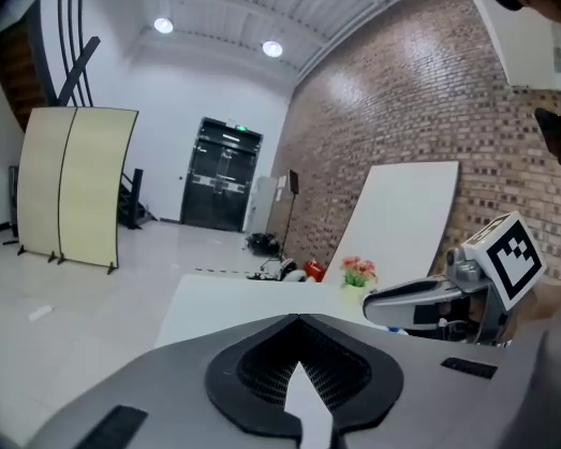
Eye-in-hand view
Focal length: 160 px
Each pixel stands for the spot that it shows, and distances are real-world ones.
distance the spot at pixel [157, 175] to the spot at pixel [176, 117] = 178 centimeters
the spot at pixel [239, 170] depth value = 505 centimeters
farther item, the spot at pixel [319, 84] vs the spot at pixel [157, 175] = the spot at pixel [157, 175]
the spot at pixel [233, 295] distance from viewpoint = 50 centimeters
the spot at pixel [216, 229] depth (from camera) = 508 centimeters
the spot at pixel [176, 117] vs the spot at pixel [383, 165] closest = the spot at pixel [383, 165]
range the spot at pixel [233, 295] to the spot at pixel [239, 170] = 509 centimeters
